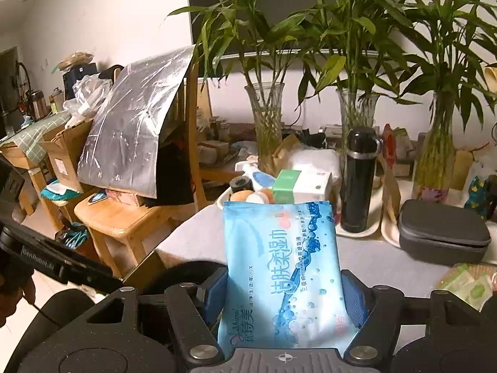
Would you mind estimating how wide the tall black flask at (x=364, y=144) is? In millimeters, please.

63 millimeters

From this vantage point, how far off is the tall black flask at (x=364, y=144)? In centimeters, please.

49.8 centimeters

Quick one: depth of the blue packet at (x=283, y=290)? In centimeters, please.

12.6 centimeters

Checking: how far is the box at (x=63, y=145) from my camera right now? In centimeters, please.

80.8 centimeters

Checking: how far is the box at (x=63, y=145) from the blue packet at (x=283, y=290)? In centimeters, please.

116.3 centimeters

